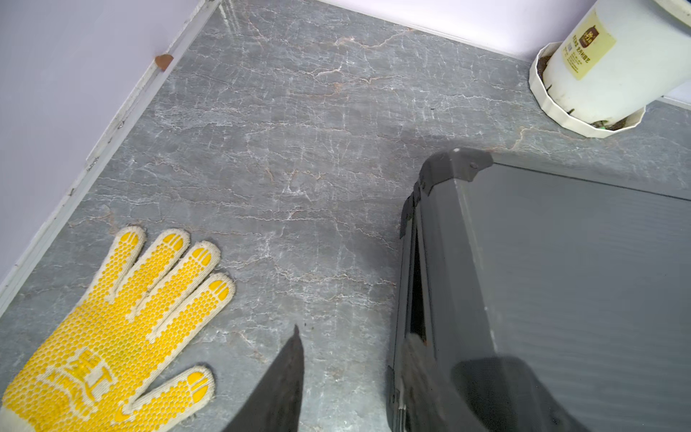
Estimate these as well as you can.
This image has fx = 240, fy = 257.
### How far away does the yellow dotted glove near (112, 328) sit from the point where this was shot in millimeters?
218 mm.

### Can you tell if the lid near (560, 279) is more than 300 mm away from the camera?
No.

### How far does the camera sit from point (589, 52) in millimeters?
297 mm.

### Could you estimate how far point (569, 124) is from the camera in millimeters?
341 mm.

